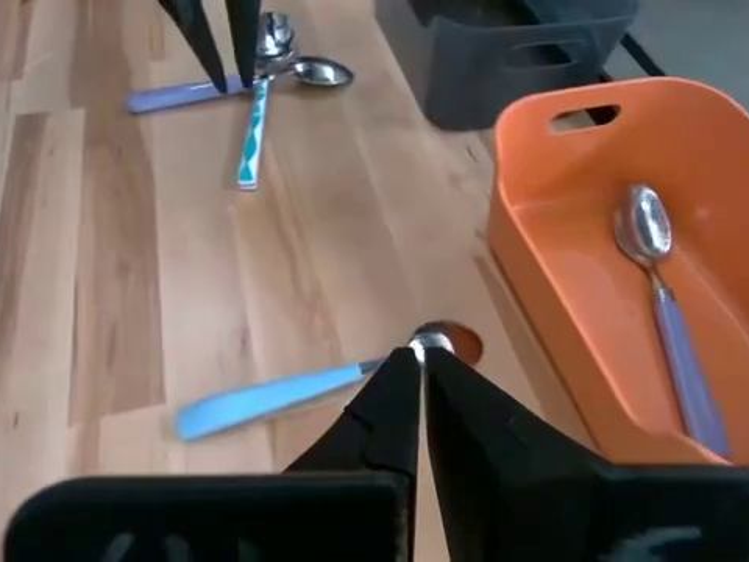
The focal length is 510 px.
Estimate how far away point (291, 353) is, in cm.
25.9
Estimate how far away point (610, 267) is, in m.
0.301
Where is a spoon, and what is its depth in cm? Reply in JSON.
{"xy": [643, 239], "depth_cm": 29.9}
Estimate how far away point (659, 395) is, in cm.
25.7
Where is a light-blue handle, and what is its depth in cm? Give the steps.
Position in the image: (225, 411)
Endpoints: (177, 426), (361, 365)
Size in pixels = √((361 − 177)² + (426 − 365)²) = 194 px
Real size ≈ 8.9 cm
Depth = focal length × real size / size in pixels = 510 × 8.9 / 194 = 23.4 cm
